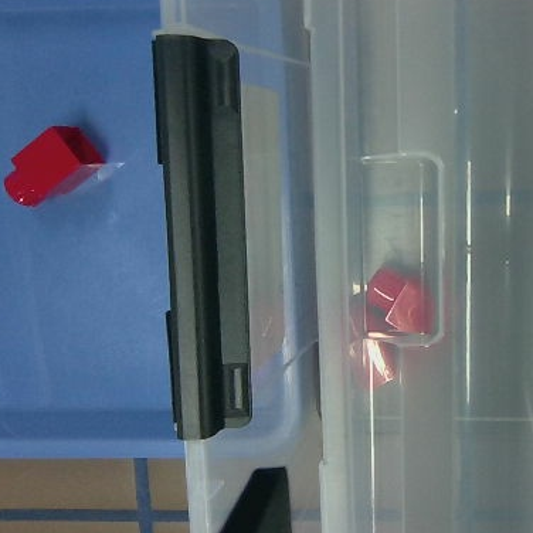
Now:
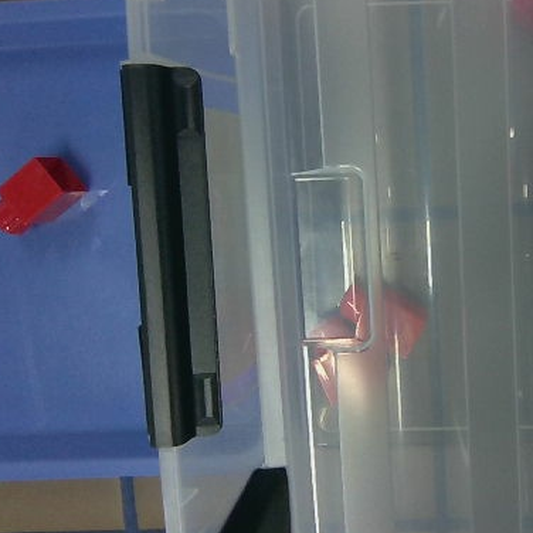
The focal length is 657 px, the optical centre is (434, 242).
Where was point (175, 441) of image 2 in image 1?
[202, 433]
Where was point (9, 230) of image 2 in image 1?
[23, 202]
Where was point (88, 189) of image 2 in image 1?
[106, 161]
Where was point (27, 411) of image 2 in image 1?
[39, 388]
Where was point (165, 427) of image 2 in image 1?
[193, 419]
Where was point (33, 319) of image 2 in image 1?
[46, 294]
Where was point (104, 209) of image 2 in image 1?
[121, 182]
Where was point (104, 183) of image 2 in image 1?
[122, 155]
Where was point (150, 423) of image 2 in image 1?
[178, 413]
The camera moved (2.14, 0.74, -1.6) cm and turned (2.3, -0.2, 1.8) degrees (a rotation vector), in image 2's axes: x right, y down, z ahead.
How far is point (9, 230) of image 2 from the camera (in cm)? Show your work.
In image 1: (23, 202)
Lens distortion: small
Without the rotation = (23, 202) rotated by (-2.3, 0.2, -1.8) degrees = (26, 241)
Parallax in x = 26 - 9 = 17 px
Pixels from centre = 26 - 434 = -408 px
Depth = (focal length * move right - pixels from centre * move ahead) / parallax = (657 * 2.14 - (-408) * (-1.6)) / 17 = (1405.98 - 652.8) / 17 = 753.18 / 17 = 44.3 cm
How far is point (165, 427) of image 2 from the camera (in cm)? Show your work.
In image 1: (193, 419)
Lens distortion: small
Without the rotation = (193, 419) rotated by (-2.3, 0.2, -1.8) degrees = (199, 455)
Parallax in x = 199 - 165 = 34 px
Pixels from centre = 199 - 434 = -235 px
Depth = (focal length * move right - pixels from centre * move ahead) / parallax = (657 * 2.14 - (-235) * (-1.6)) / 34 = (1405.98 - 376) / 34 = 1029.98 / 34 = 30.3 cm
